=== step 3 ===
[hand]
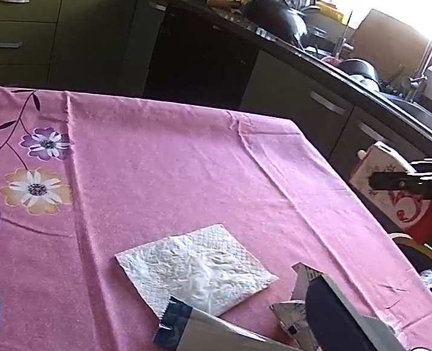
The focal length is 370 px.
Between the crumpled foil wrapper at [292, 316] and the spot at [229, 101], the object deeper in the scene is the spot at [229, 101].
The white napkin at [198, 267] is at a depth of thirty-two centimetres.
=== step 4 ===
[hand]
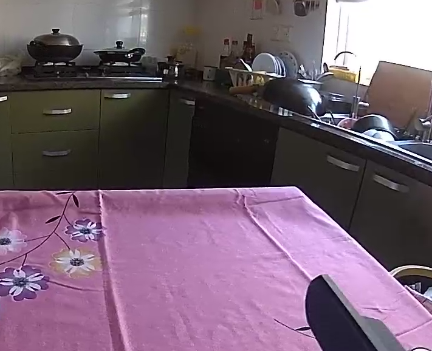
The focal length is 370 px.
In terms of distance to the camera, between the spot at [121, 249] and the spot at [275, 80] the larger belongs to the spot at [275, 80].
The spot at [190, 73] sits two hundred forty-three centimetres from the camera.
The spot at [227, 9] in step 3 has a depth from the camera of one hundred forty-seven centimetres.
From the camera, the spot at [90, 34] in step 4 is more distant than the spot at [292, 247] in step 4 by one hundred fifty-eight centimetres.
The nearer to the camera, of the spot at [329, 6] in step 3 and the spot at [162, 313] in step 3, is the spot at [162, 313] in step 3.
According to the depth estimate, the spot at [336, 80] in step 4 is one hundred seventy-five centimetres from the camera.
